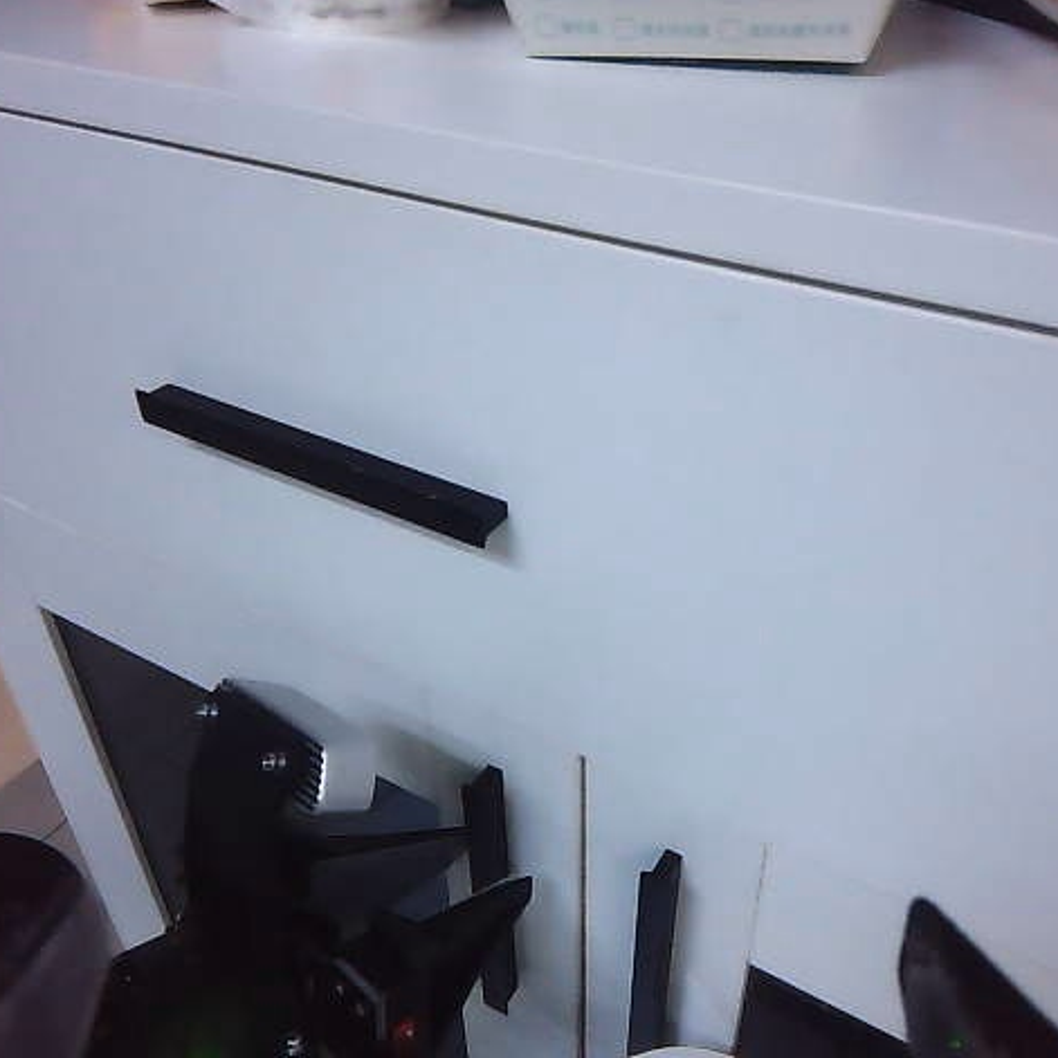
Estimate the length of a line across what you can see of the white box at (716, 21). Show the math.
Actual size ≈ 10.8 cm
Opposite edges: (515, 21), (883, 21)
Size in the image = 883 − 515 = 368 px
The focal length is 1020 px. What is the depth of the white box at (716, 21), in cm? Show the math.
Depth = focal length × actual size / size in the image = 1020 × 10.8 / 368 = 29.9 cm
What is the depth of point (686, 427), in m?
0.263
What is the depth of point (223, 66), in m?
0.315
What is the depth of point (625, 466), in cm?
28.0
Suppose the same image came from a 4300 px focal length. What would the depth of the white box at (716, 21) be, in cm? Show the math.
Depth = focal length × actual size / size in the image = 4300 × 10.8 / 368 = 126.2 cm
